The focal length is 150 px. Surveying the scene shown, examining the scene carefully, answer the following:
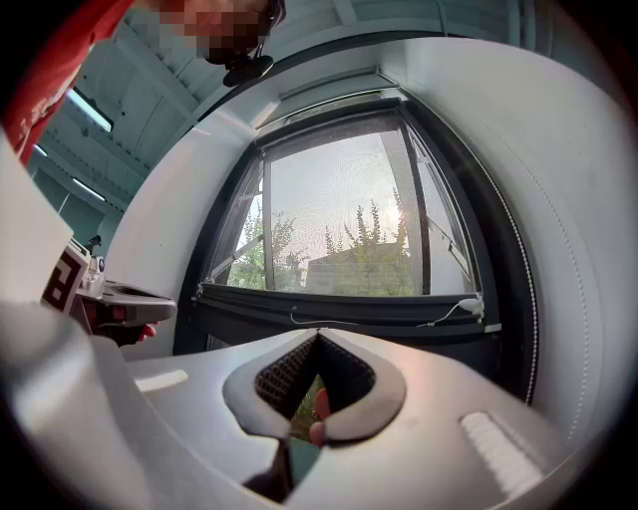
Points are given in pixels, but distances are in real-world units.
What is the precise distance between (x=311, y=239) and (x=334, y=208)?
0.161 m

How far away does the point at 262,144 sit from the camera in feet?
2.115

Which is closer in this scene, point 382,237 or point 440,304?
point 440,304

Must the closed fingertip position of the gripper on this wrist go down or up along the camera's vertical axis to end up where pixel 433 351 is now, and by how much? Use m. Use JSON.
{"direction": "down", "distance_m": 0.085}

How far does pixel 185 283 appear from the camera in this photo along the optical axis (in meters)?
0.380

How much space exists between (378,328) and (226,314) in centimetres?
32.6

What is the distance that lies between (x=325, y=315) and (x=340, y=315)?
25mm

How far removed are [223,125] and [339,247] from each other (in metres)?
0.734

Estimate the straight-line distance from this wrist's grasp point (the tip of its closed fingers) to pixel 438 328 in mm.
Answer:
197

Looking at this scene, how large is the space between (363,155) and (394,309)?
61.9 centimetres

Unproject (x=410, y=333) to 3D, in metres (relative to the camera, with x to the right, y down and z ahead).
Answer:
(0.132, 0.111, 0.182)

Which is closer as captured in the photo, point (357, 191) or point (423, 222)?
point (423, 222)

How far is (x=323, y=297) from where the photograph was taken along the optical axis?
252mm

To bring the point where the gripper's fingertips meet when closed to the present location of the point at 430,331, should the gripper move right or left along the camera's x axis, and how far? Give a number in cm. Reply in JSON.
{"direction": "right", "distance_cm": 16.7}

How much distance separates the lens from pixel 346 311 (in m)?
0.229

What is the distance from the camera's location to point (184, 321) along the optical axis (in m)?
0.351

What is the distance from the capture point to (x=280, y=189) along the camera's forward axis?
2.318 feet

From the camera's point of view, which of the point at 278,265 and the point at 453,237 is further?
the point at 278,265

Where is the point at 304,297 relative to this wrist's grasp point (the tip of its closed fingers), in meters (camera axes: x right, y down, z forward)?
(-0.015, 0.022, 0.157)

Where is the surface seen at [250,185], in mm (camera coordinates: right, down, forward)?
(-308, -323, 640)

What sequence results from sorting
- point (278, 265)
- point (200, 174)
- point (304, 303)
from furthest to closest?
point (278, 265)
point (200, 174)
point (304, 303)

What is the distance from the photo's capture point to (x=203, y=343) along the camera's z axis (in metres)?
0.363

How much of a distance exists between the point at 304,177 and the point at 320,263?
40.2 cm

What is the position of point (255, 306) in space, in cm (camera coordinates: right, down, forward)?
(-12.5, 10.5, 29.1)

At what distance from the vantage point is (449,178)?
0.790ft

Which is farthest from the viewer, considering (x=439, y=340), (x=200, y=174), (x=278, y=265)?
(x=278, y=265)

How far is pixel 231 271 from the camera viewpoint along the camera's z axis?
1.801ft
